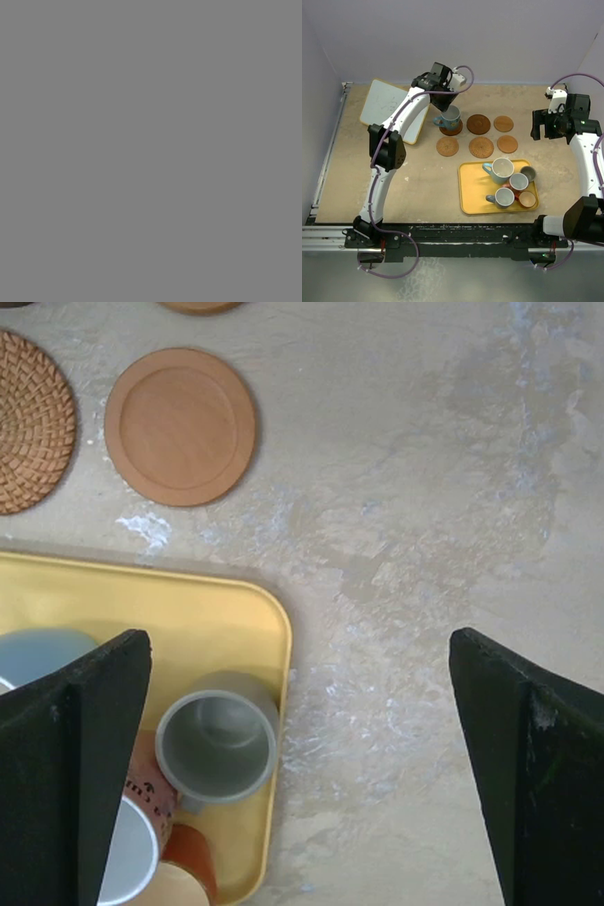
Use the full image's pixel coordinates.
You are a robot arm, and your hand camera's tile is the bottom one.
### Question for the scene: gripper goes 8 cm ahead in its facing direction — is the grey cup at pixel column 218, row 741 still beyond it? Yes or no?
No

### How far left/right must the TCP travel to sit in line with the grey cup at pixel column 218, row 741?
Left by 2.1 in

